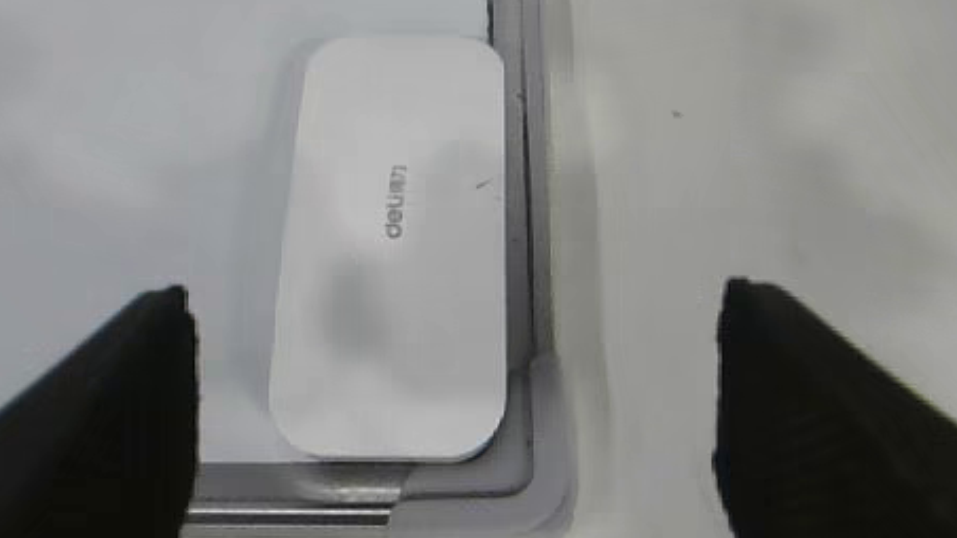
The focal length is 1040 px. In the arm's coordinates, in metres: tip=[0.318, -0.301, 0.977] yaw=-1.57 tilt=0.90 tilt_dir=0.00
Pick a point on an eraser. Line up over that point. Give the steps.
Eraser: pixel (396, 280)
Where the gripper would land: (443, 527)
Offset right in the image ≈ -0.012 m
Offset up in the image ≈ 0.059 m
Image right, in the arm's axes = (cos(yaw), sin(yaw)) = (cos(-1.57), sin(-1.57)) = (0.001, -1.000)
Image up, in the arm's axes = (-sin(yaw), cos(yaw)) = (1.000, 0.001)
Move = offset right · image right + offset up · image up = -0.012 · (0.001, -1.000) + 0.059 · (1.000, 0.001) = (0.059, 0.012) m
Goal = tip + move = (0.318, -0.301) + (0.059, 0.012) = (0.377, -0.289) m
Length of the move = √(0.059² + 0.012²) = 0.060 m
Lined up before the move (within 0.02 m)? 0.060 ≥ 0.02, so no
